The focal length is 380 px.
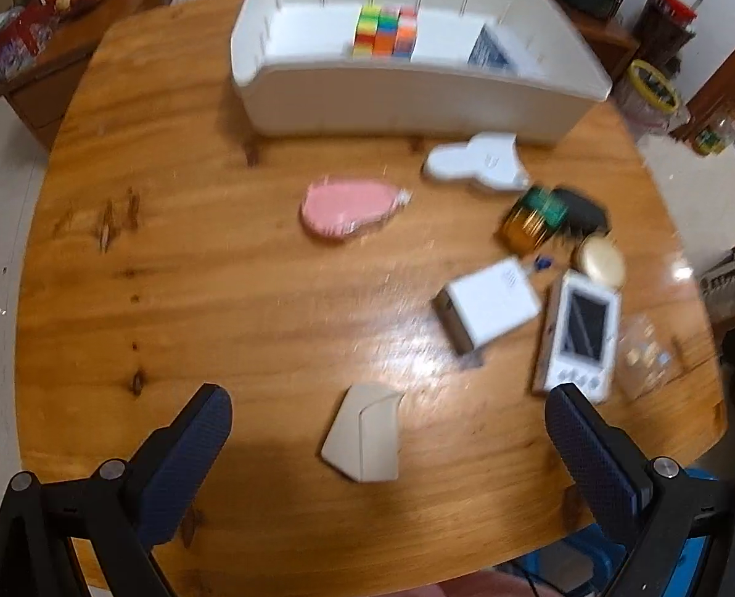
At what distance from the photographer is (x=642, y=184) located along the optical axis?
0.306 metres

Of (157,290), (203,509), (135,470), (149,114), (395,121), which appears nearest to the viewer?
(135,470)

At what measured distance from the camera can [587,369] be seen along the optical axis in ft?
0.712

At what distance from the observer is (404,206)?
26.8 centimetres

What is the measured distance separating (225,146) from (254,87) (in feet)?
0.248

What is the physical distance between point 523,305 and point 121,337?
269 millimetres

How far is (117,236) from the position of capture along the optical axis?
24.2 centimetres

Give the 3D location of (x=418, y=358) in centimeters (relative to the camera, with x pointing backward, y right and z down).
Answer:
(-23.7, 3.2, 3.8)

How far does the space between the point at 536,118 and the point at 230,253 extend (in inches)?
9.80

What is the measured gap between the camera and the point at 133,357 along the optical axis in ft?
0.717

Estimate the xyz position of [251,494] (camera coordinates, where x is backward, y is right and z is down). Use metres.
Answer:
(-0.202, -0.072, 0.120)

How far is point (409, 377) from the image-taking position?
0.762ft

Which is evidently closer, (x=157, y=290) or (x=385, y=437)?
(x=385, y=437)

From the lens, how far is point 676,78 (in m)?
1.077

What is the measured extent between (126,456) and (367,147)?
0.287 m

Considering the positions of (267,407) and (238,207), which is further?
(238,207)

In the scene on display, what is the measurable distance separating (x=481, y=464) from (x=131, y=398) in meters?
0.231

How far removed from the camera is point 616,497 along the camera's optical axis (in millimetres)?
61

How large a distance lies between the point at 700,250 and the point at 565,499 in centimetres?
154.0

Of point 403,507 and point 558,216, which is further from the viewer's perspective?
point 558,216

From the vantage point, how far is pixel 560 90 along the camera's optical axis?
0.705ft

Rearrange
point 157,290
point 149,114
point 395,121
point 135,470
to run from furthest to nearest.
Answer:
point 149,114
point 395,121
point 157,290
point 135,470

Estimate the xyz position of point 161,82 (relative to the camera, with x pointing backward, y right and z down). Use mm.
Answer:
(-291, -209, -210)
